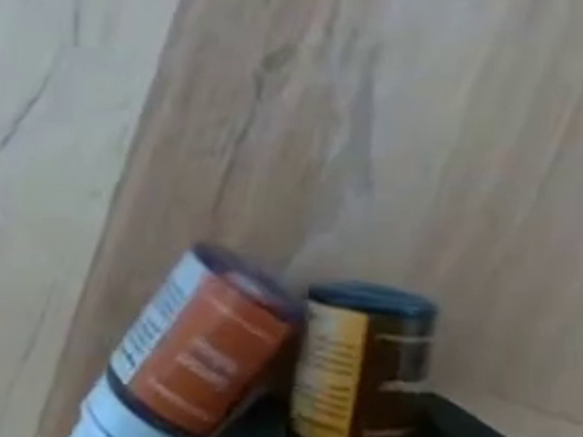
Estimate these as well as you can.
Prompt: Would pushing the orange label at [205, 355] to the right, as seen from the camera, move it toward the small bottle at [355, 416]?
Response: yes

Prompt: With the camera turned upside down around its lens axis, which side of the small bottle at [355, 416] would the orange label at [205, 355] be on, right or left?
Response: right

